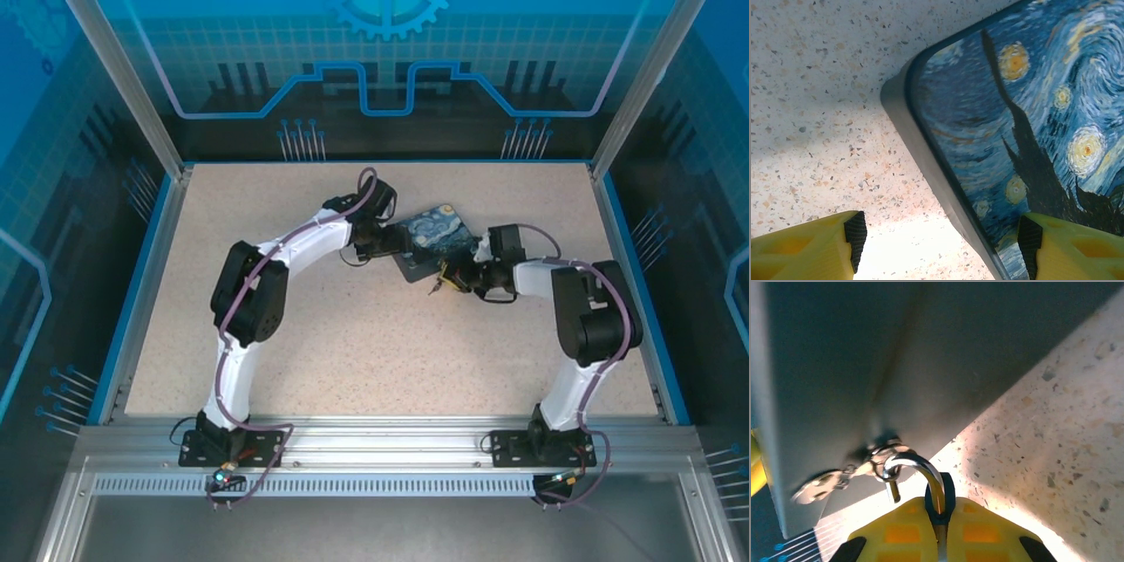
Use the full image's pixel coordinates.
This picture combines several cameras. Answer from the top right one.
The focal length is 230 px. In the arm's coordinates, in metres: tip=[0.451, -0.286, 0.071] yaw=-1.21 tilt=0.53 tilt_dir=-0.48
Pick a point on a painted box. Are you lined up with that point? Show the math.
Painted box: pixel (1031, 116)
Where the gripper would land: (904, 181)
Error right in the picture ≈ 0.031 m
Error up in the picture ≈ 0.044 m
Picture right, in the arm's axes = (cos(yaw), sin(yaw)) = (cos(-1.21), sin(-1.21)) = (0.353, -0.936)
Picture up, in the arm's axes = (-sin(yaw), cos(yaw)) = (0.936, 0.353)
Move = error right × picture right + error up × picture up = 0.031 × (0.353, -0.936) + 0.044 × (0.936, 0.353) = (0.052, -0.013) m
Goal = tip + move = (0.451, -0.286) + (0.052, -0.013) = (0.503, -0.299) m
Length of the move = √(0.052² + (-0.013)²) = 0.054 m
Lined up (within 0.02 m)? 0.054 ≥ 0.02, so no
